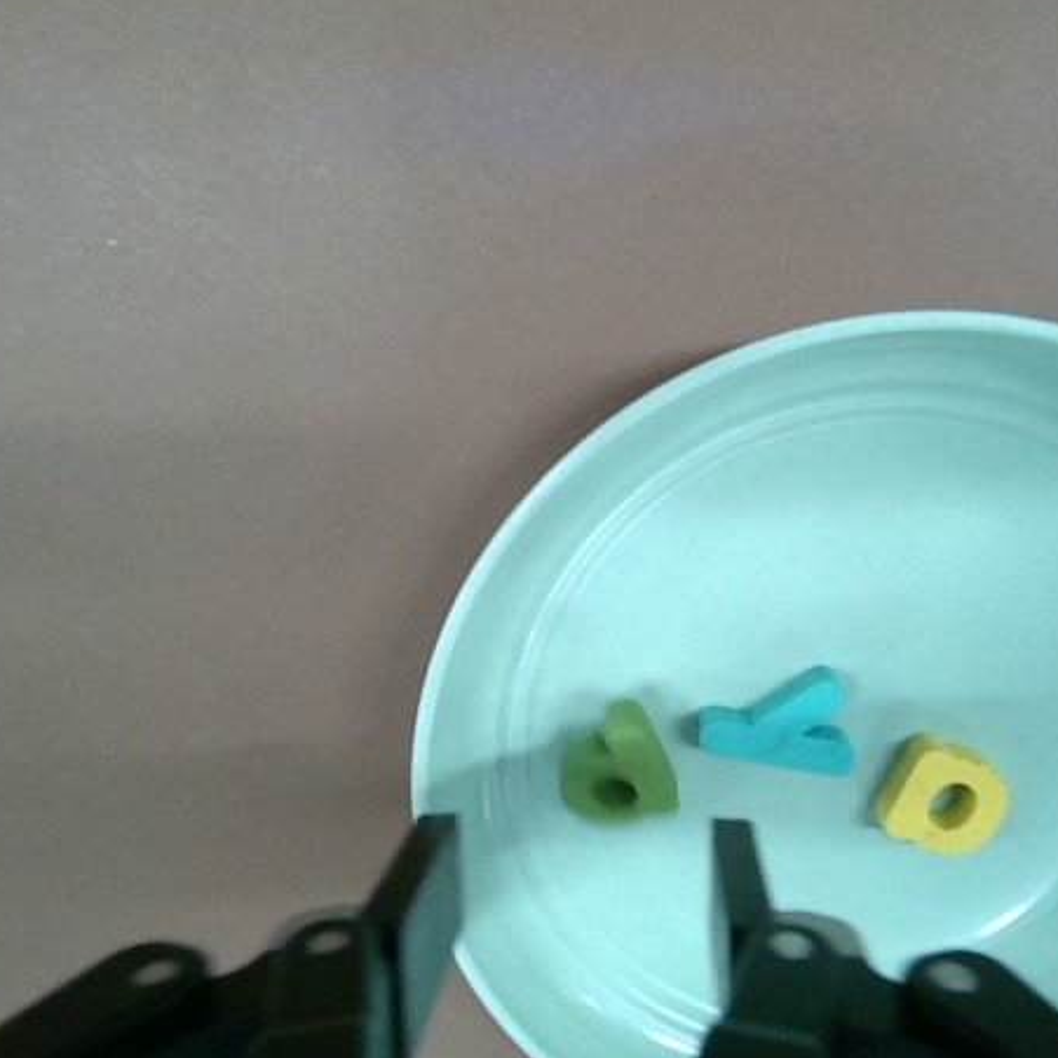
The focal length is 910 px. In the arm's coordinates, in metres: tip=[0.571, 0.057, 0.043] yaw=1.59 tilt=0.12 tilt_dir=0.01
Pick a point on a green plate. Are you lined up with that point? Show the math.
Green plate: pixel (1056, 561)
Spot straight below the gripper: (598, 771)
Error right in the image: about 0.100 m
Error up in the image: about 0.046 m
Image right, in the arm's axes = (cos(yaw), sin(yaw)) = (cos(1.59), sin(1.59)) = (-0.019, 1.000)
Image up, in the arm's axes = (-sin(yaw), cos(yaw)) = (-1.000, -0.019)
Move = error right * image right + error up * image up = 0.100 * (-0.019, 1.000) + 0.046 * (-1.000, -0.019) = (-0.048, 0.099) m
Goal = tip + move = (0.571, 0.057) + (-0.048, 0.099) = (0.523, 0.156) m
Distance to move = sqrt((-0.048)^2 + 0.099^2) = 0.110 m
Lined up (within 0.02 m)? 0.110 >= 0.02, so no
